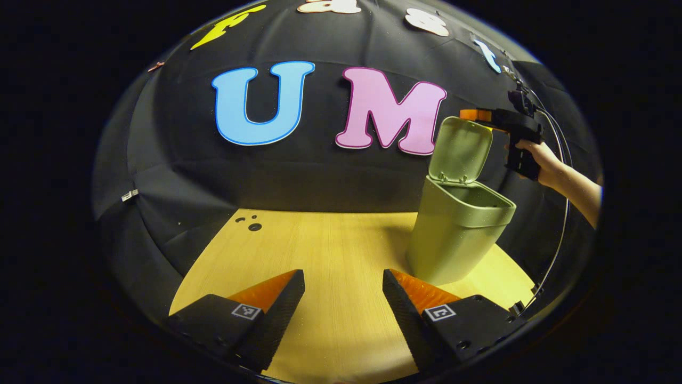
Operator: Which would the camera see as farther away: the wooden desktop @ [330, 250] or the garbage bin @ [453, 234]?
Robot: the wooden desktop
Operator: Depth estimate for the point at [451, 154], please.
Robot: 37.0cm
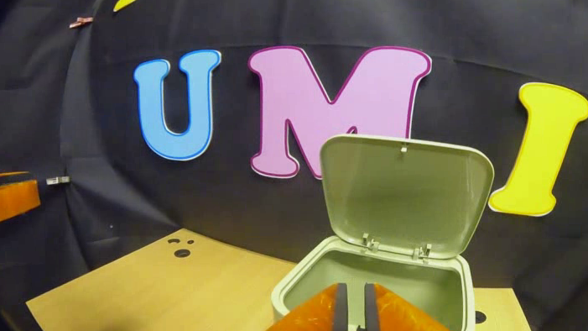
Operator: Which would the camera see as farther away: the desk @ [153, 307] or the point at [357, 265]?
Robot: the desk @ [153, 307]
Operator: Depth estimate for the point at [418, 282], please.
Robot: 32.7cm
